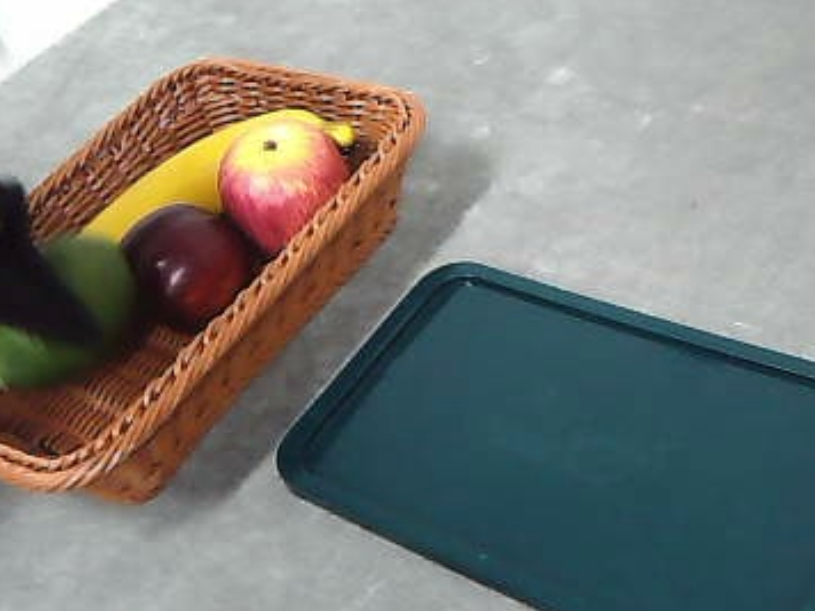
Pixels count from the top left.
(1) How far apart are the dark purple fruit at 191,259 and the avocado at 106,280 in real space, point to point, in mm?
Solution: 41 mm
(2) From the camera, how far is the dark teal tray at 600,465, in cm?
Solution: 46.6 cm
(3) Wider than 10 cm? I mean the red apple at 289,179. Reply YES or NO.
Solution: NO
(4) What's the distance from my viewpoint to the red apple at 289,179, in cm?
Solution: 53.5 cm
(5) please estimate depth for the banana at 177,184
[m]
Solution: 0.581 m
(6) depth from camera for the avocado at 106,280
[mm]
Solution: 512 mm
